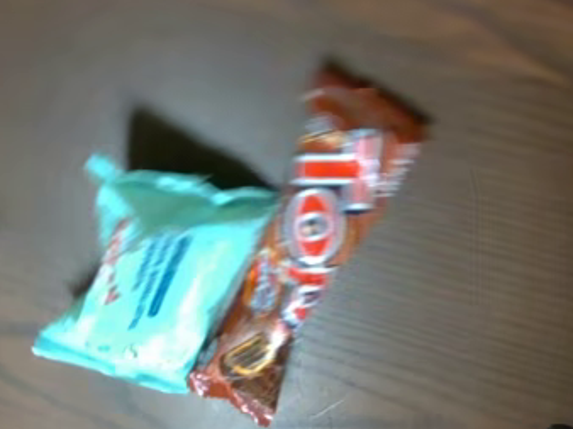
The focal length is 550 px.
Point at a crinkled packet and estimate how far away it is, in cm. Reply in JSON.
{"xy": [361, 138], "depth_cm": 22.1}
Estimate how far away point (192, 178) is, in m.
0.24
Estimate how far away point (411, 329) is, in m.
0.28
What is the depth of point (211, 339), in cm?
27.8
